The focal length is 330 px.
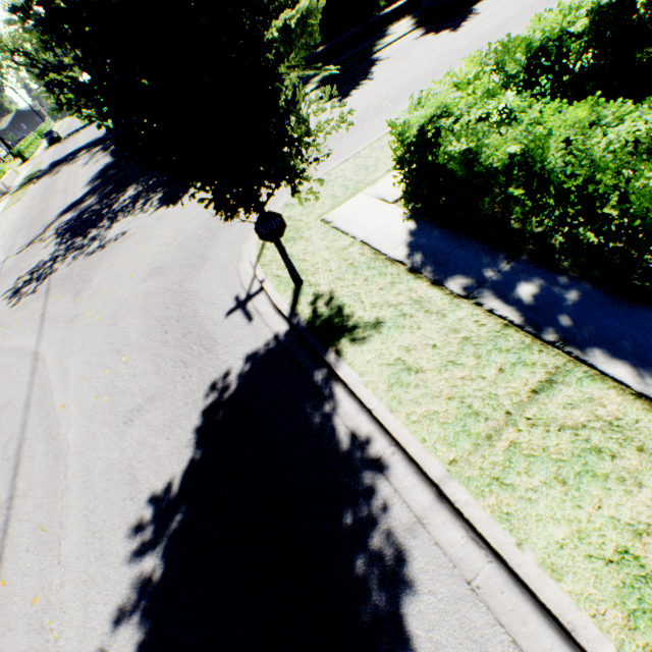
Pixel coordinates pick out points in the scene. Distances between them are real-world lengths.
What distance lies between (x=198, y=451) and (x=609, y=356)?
530cm

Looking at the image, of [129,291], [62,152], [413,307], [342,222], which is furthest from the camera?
[62,152]

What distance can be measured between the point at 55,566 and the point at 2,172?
49.6 m

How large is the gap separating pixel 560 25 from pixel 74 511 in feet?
36.8

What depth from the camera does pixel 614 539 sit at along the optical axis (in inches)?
104

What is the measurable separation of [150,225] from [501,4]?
18195mm

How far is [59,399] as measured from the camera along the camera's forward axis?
21.9 feet

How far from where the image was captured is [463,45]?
12797 millimetres

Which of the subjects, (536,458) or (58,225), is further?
(58,225)

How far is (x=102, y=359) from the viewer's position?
7.09 metres

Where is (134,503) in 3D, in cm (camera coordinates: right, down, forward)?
(-264, 246, 451)

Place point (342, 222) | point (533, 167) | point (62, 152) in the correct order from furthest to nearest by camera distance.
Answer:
1. point (62, 152)
2. point (342, 222)
3. point (533, 167)

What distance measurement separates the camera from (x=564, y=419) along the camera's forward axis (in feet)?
10.9

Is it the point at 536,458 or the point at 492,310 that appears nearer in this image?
the point at 536,458

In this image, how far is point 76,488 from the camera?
16.5 feet

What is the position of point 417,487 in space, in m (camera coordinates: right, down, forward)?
(0.97, 1.73, 3.48)

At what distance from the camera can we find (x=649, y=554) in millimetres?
2537

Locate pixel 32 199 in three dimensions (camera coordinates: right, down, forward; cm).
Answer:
(-2168, -936, 2405)

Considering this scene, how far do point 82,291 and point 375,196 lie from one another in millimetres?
9060

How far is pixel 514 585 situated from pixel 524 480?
85cm

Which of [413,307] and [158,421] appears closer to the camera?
[413,307]

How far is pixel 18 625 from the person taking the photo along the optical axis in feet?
13.0

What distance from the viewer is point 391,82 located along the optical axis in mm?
12875
